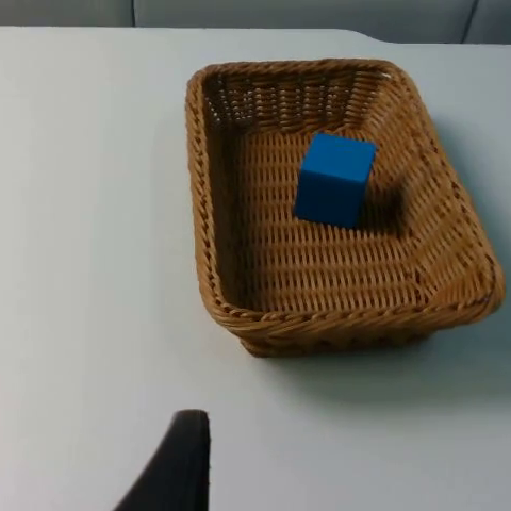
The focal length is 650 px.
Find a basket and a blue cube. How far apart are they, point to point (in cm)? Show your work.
Basket: pixel (207, 245), depth ≈ 45.2 cm
Blue cube: pixel (333, 179), depth ≈ 50.0 cm
Offset in the image plane ≈ 10.9 cm
Depth offset = 50.0 − 45.2 = 4.8 cm
Total distance = √(offset in the image plane² + depth offset²) = √(10.9² + 4.8²) = 11.9 cm
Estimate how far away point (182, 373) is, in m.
0.457
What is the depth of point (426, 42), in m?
0.818
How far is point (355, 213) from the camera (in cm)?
52.0
